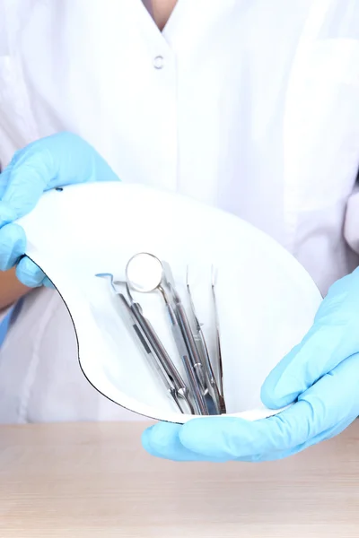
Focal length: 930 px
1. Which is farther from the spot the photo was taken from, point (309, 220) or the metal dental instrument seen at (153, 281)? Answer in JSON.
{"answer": "point (309, 220)"}
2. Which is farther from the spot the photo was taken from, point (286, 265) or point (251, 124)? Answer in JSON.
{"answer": "point (251, 124)"}
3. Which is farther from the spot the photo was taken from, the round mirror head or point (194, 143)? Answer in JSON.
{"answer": "point (194, 143)"}
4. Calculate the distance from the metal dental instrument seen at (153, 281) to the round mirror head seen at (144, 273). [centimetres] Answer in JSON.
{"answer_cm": 0.8}
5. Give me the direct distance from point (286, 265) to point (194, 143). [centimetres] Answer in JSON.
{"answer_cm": 15.4}
